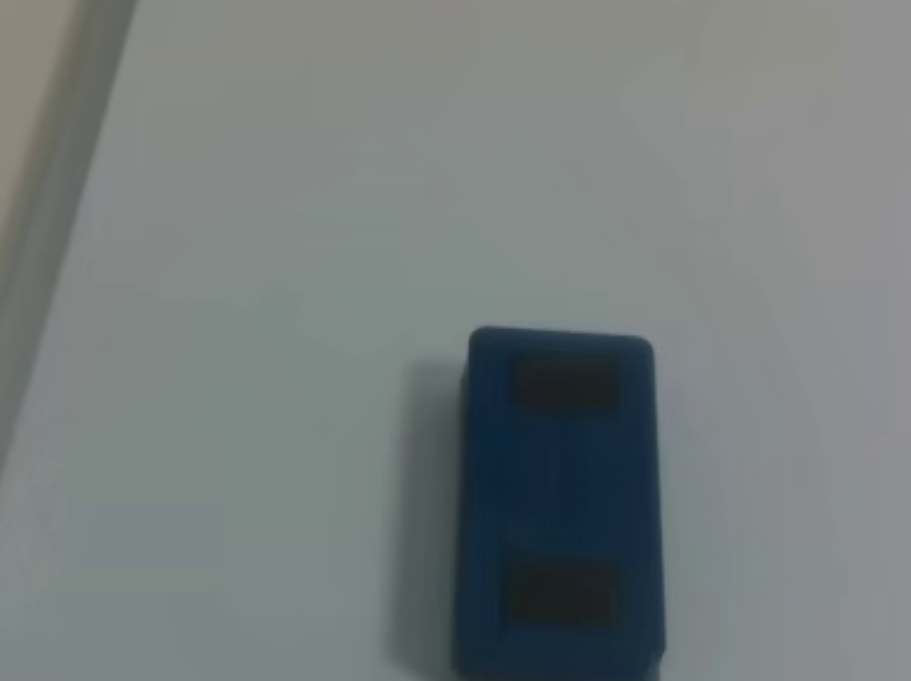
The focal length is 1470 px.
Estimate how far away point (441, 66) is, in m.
0.50
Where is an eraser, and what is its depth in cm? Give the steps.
Location: (559, 517)
Edge pixels: (459, 512), (661, 520)
Span in pixels = √((661 - 459)² + (520 - 512)²) = 202 px
Physical span ≈ 5.2 cm
Depth = focal length × physical span / span in pixels = 1470 × 5.2 / 202 = 37.8 cm
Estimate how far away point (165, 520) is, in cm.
41.6
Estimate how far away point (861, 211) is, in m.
0.47
